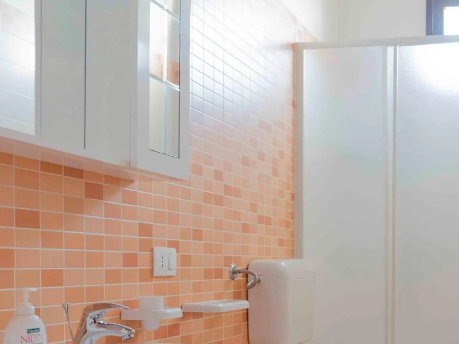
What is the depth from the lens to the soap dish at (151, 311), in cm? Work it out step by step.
Opposite edges: (120, 316), (182, 314)
True size parallel to the image plane ≈ 14.6 cm
Size in the image = √((182 - 120)² + (316 - 314)²) = 62 px
Focal length ≈ 900 px
Distance = focal length × true size / size in the image = 900 × 14.6 / 62 = 211.9 cm
